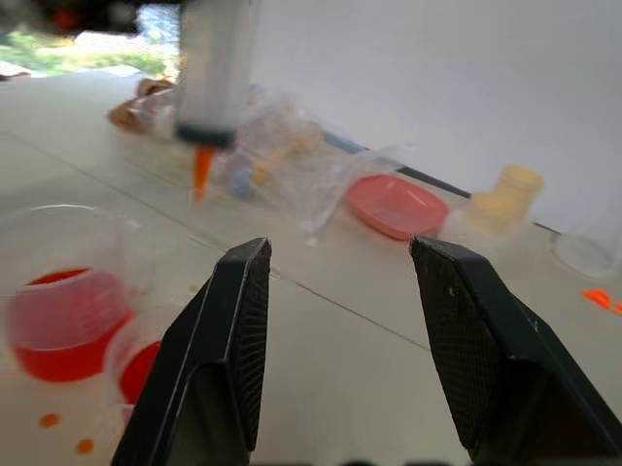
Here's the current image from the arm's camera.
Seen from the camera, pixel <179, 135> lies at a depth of 25.7 cm.
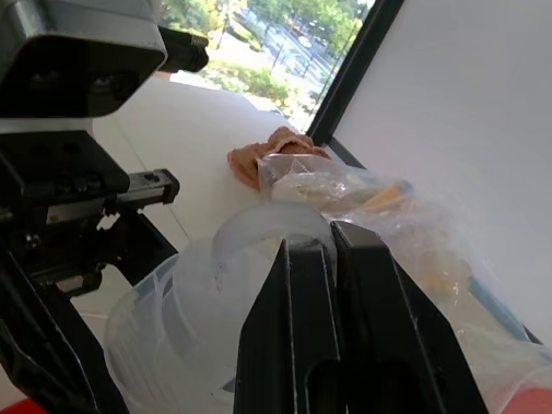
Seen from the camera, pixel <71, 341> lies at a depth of 11.5 cm.
